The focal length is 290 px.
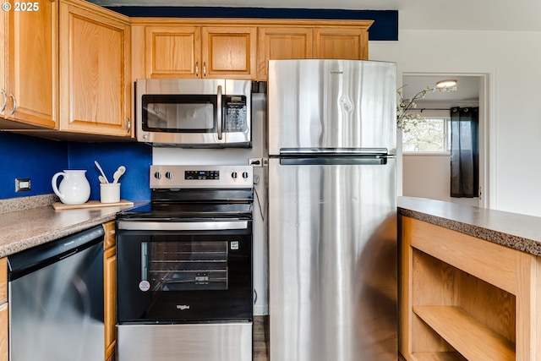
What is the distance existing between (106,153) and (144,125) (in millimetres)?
627

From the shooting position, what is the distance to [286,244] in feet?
5.16

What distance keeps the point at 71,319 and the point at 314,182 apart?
50.2 inches

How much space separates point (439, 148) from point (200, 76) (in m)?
4.95

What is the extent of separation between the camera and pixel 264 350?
1.86 metres

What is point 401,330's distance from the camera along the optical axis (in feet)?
5.19

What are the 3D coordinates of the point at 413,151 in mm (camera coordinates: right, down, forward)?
(2594, -520, 5285)

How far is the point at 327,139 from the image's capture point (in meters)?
1.57

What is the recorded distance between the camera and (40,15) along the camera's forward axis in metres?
1.50

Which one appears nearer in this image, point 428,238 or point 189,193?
point 428,238

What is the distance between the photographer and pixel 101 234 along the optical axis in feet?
4.79

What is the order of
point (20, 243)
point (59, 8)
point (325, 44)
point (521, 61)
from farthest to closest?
point (521, 61), point (325, 44), point (59, 8), point (20, 243)

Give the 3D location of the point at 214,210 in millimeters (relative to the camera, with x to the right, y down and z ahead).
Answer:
(-349, 184, 1812)

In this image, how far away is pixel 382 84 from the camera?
5.24 ft

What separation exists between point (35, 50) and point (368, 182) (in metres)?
1.83

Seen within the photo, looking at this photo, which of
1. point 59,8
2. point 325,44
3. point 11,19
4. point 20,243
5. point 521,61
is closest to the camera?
point 20,243

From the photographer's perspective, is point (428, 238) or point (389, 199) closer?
point (428, 238)

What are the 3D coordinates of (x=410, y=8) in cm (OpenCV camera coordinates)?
(109, -134, 227)

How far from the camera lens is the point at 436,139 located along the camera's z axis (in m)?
5.41

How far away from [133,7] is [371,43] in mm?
1931

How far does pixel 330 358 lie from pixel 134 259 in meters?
1.17

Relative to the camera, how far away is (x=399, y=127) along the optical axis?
239 cm

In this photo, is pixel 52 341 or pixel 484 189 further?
pixel 484 189
